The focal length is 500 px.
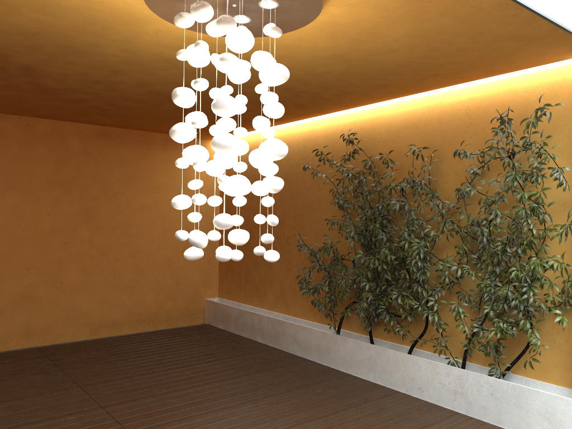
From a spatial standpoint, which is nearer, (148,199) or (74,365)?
(74,365)

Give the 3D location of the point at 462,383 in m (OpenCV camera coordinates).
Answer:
(1.57, 1.50, 4.41)

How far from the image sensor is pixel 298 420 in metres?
4.20

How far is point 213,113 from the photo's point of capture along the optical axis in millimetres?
6082

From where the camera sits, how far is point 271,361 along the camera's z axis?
5.92 meters

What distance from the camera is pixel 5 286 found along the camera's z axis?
20.6ft

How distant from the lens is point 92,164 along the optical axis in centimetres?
694

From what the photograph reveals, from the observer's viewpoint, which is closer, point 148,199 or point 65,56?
point 65,56

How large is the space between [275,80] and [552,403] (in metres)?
3.24

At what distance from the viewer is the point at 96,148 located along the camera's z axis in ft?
22.9

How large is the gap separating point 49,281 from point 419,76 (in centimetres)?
529

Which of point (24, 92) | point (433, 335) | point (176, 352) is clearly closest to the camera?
point (433, 335)

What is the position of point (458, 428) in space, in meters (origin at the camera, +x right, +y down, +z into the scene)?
(1.43, 1.77, 4.08)

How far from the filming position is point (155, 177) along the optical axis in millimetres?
7517

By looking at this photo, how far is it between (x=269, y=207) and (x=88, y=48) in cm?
378

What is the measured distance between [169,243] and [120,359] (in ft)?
7.11

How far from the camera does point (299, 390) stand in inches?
194

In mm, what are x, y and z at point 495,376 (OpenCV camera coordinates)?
(1783, 1378, 4221)

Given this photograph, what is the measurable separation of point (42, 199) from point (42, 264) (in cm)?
86

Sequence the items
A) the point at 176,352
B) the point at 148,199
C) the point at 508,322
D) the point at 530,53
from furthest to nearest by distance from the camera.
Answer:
the point at 148,199 > the point at 176,352 > the point at 508,322 > the point at 530,53

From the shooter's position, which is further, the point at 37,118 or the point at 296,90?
the point at 37,118

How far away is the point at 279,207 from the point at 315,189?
0.79 meters

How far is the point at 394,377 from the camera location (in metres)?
5.00
